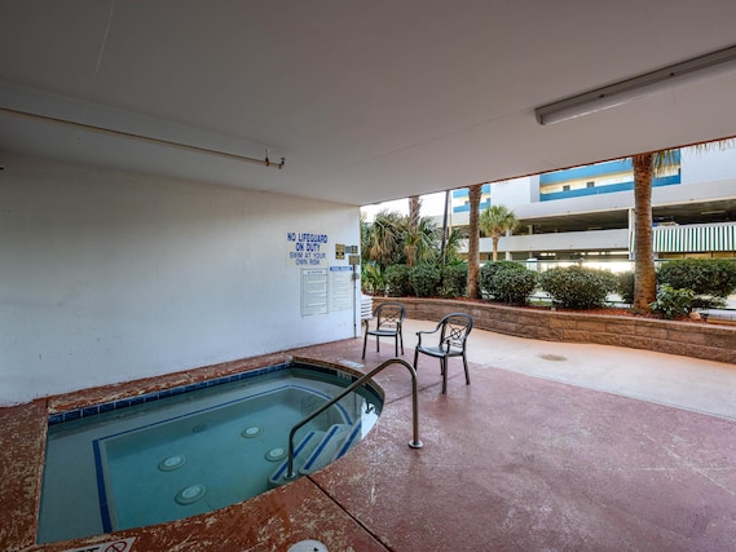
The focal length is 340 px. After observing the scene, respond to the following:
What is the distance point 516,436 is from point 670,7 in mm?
2830

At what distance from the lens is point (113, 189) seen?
4016mm

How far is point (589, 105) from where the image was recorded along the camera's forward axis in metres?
2.49

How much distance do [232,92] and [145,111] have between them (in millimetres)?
818

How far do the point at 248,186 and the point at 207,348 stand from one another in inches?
93.9

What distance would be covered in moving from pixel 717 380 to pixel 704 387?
15.1 inches

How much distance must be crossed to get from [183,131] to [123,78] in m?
0.84

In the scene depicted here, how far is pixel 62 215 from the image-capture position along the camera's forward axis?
12.2 ft

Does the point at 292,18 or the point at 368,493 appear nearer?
the point at 292,18

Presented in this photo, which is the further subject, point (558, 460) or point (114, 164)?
point (114, 164)

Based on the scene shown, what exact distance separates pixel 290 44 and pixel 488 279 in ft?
22.2

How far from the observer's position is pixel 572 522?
71.9 inches

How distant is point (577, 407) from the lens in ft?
10.8

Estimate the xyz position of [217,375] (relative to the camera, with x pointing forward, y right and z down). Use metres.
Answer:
(4.41, -1.95, 1.29)

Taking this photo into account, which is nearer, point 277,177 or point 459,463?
point 459,463

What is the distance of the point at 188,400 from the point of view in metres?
4.10

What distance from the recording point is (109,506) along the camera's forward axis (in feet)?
7.99

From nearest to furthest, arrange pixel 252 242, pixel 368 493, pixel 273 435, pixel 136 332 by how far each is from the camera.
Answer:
1. pixel 368 493
2. pixel 273 435
3. pixel 136 332
4. pixel 252 242

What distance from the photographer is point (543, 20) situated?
1.70m

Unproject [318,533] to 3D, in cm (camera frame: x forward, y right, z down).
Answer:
(173, -25, 131)

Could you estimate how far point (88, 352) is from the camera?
3857mm

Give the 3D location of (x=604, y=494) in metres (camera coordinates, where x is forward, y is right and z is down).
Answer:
(2.05, 1.43, 1.32)

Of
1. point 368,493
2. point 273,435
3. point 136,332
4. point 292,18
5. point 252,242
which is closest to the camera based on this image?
point 292,18
